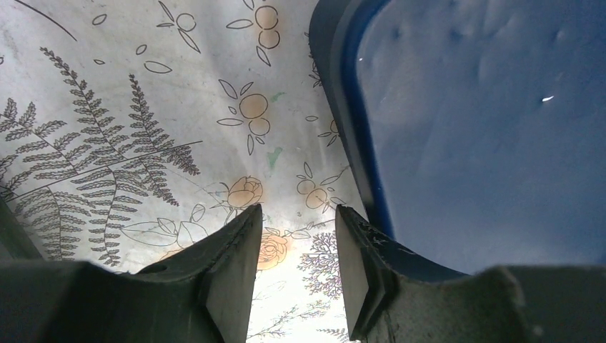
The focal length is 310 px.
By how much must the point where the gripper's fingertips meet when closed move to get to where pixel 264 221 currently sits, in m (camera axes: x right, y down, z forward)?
(-0.020, 0.006, 0.017)

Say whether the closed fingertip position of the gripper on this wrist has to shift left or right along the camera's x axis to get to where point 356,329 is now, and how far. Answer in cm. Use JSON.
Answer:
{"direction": "right", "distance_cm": 1.7}

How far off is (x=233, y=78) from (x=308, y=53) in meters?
0.04

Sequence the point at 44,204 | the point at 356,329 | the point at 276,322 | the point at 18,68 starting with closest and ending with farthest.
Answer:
the point at 356,329
the point at 18,68
the point at 44,204
the point at 276,322

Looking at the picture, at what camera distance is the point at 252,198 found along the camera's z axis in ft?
0.52

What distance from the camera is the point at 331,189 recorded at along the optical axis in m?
0.17

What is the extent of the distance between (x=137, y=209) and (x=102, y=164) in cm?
2.5

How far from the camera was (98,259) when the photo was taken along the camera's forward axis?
0.489 ft

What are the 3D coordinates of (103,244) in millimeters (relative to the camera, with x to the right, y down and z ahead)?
(-97, 34, 146)

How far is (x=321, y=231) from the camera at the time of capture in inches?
7.09

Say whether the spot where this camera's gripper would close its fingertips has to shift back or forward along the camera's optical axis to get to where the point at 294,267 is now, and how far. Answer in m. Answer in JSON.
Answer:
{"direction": "forward", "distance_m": 0.037}

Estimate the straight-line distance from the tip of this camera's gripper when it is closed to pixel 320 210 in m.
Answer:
0.03

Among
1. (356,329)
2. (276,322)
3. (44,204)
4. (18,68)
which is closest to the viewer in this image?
(356,329)

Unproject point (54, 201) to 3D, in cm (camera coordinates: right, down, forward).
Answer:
(-10.8, 1.2, 13.2)

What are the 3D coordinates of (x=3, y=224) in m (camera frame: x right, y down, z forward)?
(-0.119, 0.019, 0.120)

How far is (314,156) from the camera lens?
0.16 metres

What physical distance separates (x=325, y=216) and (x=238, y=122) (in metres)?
0.07

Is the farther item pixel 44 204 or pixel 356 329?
pixel 44 204

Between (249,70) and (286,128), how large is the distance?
32 mm

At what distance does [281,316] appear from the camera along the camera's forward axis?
0.659ft

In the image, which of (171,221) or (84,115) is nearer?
(84,115)

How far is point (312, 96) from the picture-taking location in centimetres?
14.5

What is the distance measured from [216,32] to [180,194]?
75 millimetres

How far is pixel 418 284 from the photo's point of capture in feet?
0.14

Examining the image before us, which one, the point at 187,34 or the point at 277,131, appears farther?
the point at 277,131

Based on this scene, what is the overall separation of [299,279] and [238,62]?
13.1 cm

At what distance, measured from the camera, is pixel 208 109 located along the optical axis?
0.440 feet
